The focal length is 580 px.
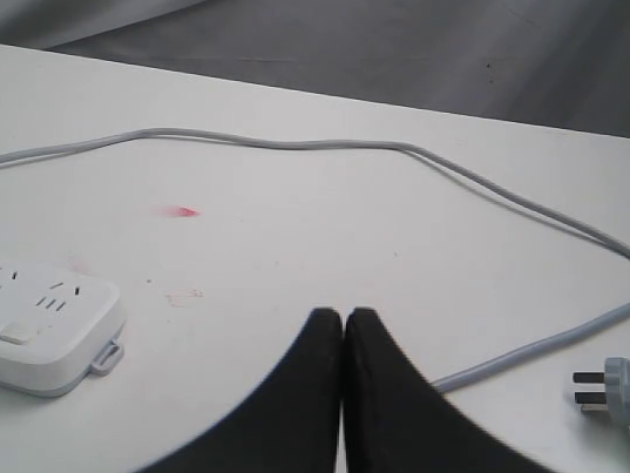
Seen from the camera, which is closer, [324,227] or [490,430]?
[490,430]

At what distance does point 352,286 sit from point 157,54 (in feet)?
3.114

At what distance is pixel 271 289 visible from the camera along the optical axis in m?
0.405

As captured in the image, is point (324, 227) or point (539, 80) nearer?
point (324, 227)

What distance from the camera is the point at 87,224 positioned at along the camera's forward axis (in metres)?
0.459

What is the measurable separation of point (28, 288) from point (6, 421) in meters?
0.078

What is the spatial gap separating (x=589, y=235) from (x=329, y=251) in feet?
0.746

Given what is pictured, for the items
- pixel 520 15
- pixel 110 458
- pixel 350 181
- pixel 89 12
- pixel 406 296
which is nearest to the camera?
pixel 110 458

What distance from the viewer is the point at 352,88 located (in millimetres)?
1172

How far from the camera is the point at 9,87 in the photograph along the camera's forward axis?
67.7cm

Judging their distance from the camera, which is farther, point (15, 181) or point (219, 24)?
point (219, 24)

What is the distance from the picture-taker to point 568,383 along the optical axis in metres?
0.349

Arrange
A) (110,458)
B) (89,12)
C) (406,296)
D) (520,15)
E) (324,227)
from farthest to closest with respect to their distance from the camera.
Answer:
(89,12)
(520,15)
(324,227)
(406,296)
(110,458)

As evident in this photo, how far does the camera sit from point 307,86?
1.184 m

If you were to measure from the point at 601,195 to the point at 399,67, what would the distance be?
2.191 ft

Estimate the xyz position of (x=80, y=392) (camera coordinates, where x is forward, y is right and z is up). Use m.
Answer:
(0.324, -0.127, -0.085)

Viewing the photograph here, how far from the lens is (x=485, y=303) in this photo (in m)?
0.407

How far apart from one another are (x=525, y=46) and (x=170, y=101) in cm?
71.5

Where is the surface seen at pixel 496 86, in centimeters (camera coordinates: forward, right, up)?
(112.2, 35.7, 29.5)

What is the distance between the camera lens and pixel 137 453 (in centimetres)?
29.5

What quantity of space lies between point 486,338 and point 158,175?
0.319 meters

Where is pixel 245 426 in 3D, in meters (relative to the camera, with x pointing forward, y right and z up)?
(0.074, -0.009, -0.024)

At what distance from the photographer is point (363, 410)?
82 millimetres
